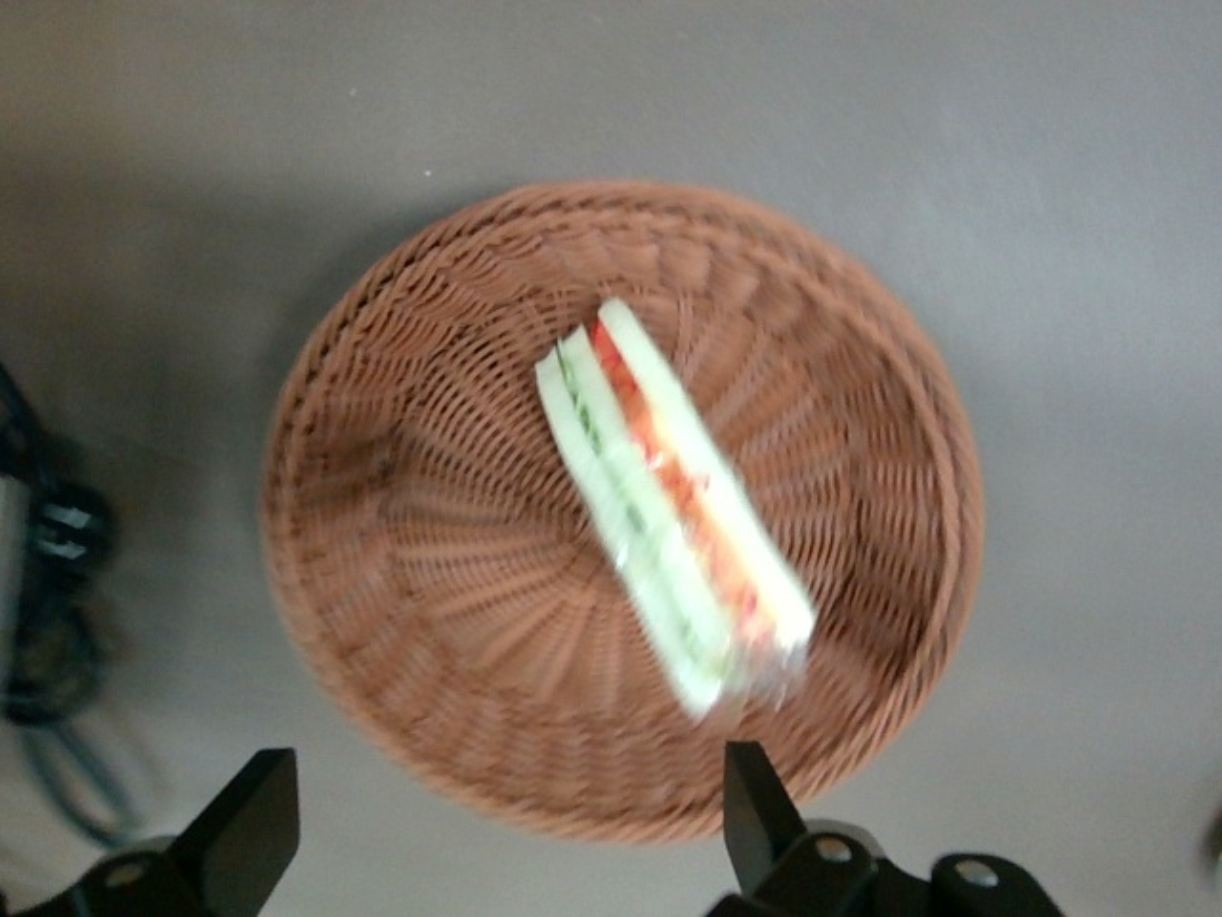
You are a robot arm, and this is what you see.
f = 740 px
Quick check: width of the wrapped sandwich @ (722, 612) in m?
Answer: 0.051 meters.
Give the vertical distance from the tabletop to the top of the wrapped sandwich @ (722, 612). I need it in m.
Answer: 0.131 meters.
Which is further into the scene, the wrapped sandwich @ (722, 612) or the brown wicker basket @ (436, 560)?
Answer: The brown wicker basket.
